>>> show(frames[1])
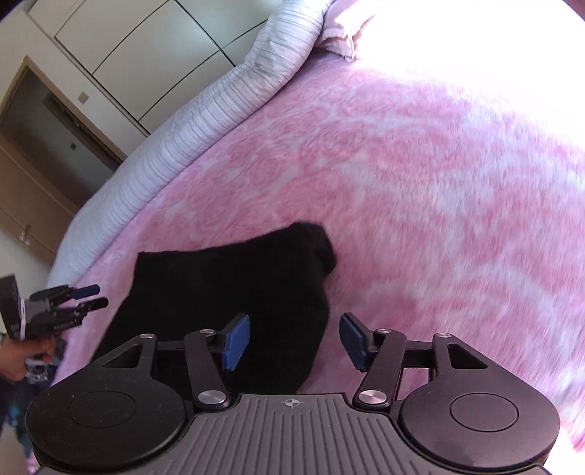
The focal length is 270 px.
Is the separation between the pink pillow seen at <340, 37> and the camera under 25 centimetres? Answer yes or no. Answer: No
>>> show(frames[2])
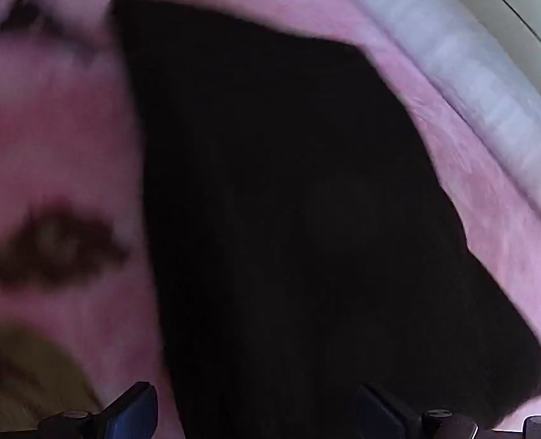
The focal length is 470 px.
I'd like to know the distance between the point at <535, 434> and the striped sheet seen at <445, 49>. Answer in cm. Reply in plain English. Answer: It comes to 75.0 centimetres.
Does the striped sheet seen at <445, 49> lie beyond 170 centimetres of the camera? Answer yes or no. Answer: No
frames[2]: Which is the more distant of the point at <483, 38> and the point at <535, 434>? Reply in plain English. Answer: That would be the point at <483, 38>.
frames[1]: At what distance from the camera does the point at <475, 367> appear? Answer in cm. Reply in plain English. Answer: About 6.8 centimetres.
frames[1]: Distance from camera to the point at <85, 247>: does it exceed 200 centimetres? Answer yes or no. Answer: No
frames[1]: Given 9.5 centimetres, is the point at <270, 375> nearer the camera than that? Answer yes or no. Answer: No
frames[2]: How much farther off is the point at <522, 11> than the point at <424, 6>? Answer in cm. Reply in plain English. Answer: Around 99.2 centimetres, I think.
